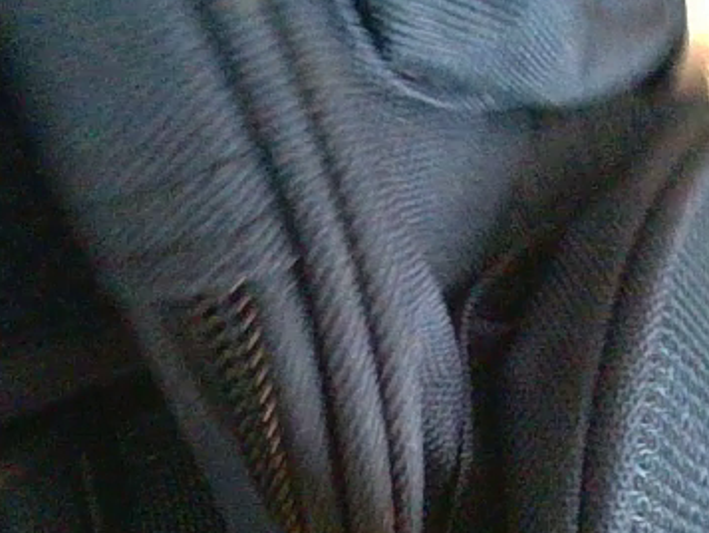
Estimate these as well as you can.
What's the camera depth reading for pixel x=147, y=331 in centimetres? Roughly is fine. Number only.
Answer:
8
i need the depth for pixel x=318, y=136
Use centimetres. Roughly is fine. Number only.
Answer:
8
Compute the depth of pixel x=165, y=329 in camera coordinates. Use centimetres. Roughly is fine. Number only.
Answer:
8
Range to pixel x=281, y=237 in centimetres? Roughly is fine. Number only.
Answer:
7
